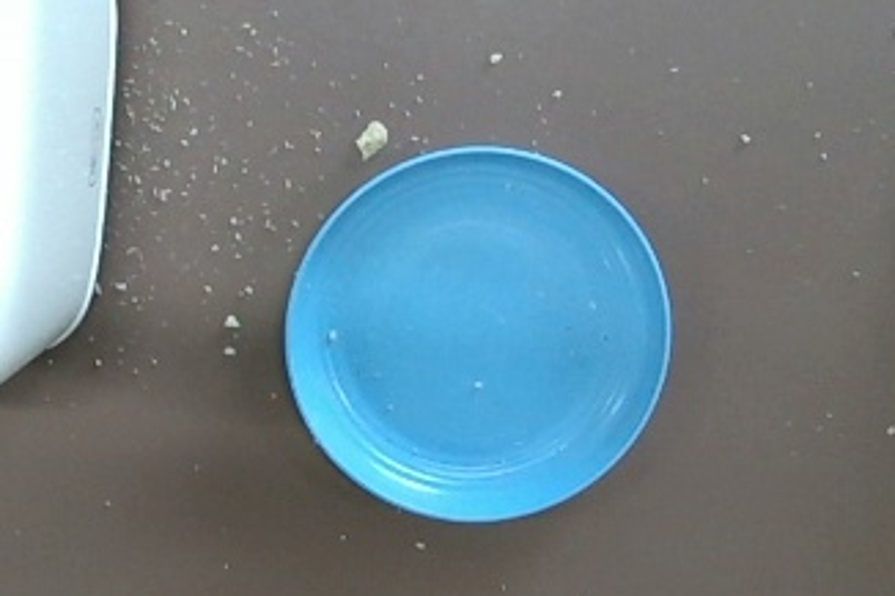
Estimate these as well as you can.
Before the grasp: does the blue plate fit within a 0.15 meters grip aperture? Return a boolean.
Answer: False
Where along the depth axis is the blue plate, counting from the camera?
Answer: From where the picture was taken, the blue plate is about 0.562 meters away.
